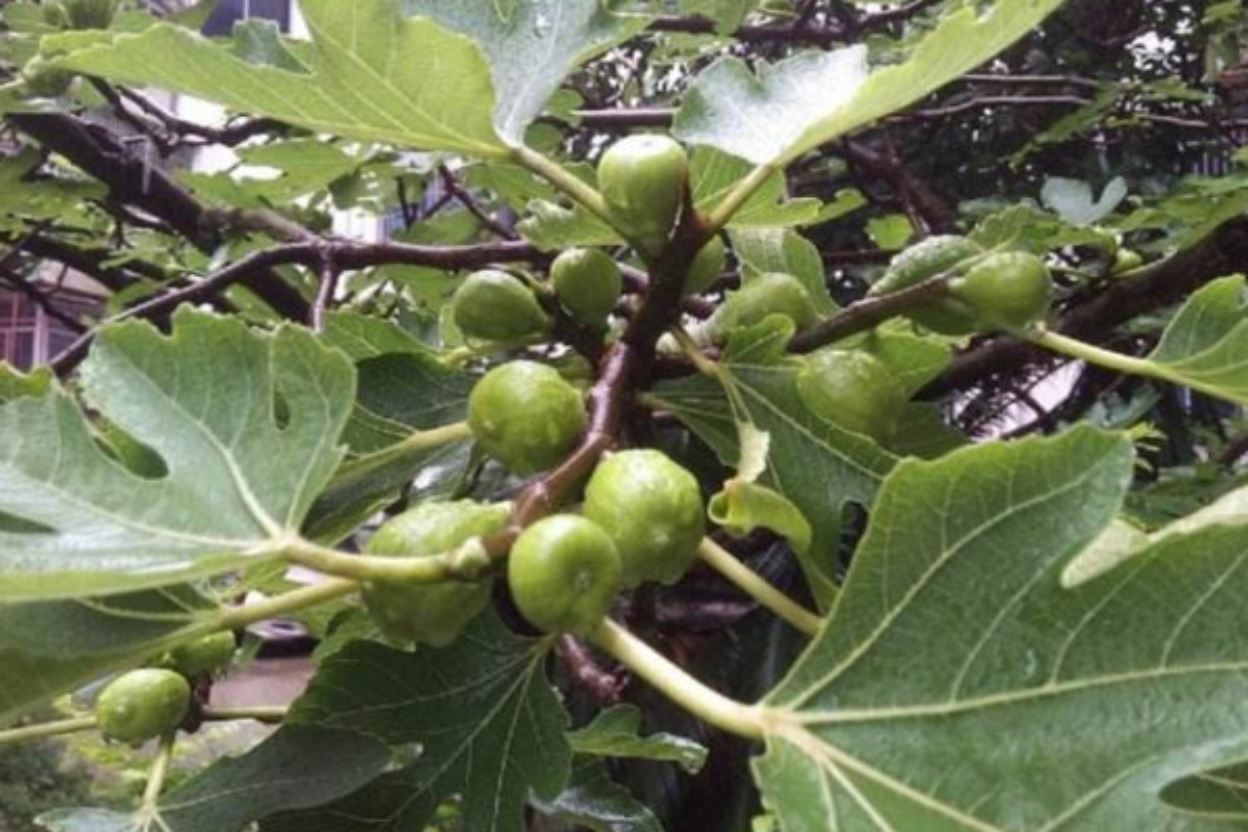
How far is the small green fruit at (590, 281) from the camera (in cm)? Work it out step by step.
Edges: (585, 247), (585, 325)
Physical span ≈ 3.7 cm
Apparent span = 325 - 247 = 78 px
Focal length ≈ 1380 px
Depth = focal length * physical span / apparent span = 1380 * 3.7 / 78 = 65.5 cm
